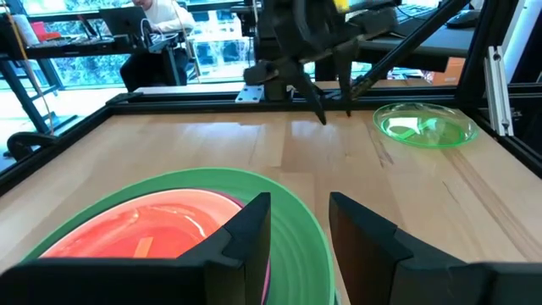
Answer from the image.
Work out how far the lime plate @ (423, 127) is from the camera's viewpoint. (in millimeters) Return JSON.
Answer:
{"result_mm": 462}
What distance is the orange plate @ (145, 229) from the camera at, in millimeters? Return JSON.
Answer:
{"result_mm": 229}
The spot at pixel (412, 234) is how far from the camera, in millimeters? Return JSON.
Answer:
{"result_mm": 283}
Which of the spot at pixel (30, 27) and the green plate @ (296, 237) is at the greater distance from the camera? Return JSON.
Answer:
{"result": "spot at pixel (30, 27)"}
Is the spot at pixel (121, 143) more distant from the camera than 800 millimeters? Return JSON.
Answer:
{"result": false}
